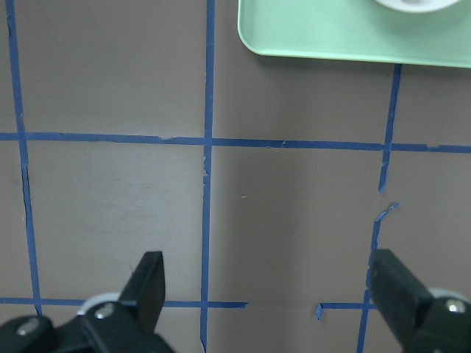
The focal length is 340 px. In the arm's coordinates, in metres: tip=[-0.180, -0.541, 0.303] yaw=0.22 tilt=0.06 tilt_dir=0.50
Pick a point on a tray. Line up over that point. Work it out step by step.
Tray: pixel (344, 29)
Going straight down, the gripper lands at: (243, 161)
Offset right in the picture ≈ 0.126 m
Offset up in the picture ≈ 0.162 m
Picture right, in the arm's axes = (cos(yaw), sin(yaw)) = (cos(0.22), sin(0.22)) = (0.976, 0.218)
Picture up, in the arm's axes = (-sin(yaw), cos(yaw)) = (-0.218, 0.976)
Move = offset right × picture right + offset up × picture up = 0.126 × (0.976, 0.218) + 0.162 × (-0.218, 0.976) = (0.088, 0.186) m
Target = tip + move = (-0.180, -0.541) + (0.088, 0.186) = (-0.092, -0.355) m
Length of the move = √(0.088² + 0.186²) = 0.206 m
Lined up before the move (within 0.02 m)? 0.206 ≥ 0.02, so no
